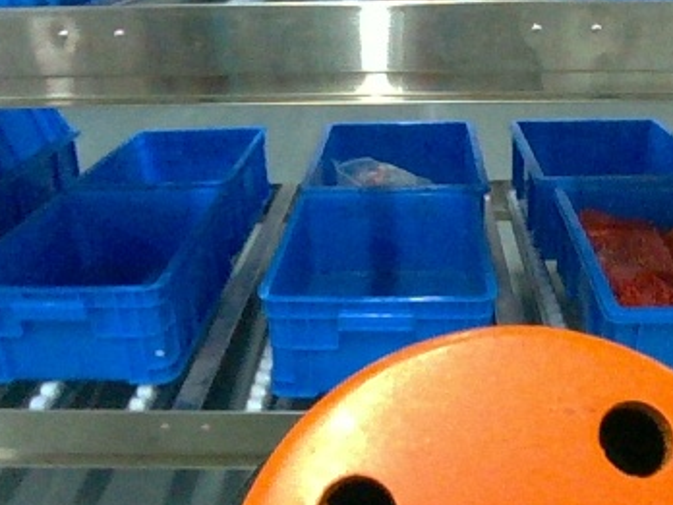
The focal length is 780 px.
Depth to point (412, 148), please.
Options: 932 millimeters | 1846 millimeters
1846 millimeters
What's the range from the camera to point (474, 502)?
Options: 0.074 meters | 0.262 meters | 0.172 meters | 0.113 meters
0.074 meters
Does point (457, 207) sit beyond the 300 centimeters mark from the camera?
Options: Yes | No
No
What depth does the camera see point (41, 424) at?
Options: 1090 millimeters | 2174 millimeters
1090 millimeters
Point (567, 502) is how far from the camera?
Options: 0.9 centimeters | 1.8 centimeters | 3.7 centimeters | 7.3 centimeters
7.3 centimeters
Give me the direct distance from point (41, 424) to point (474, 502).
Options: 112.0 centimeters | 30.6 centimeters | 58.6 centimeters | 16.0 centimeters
112.0 centimeters
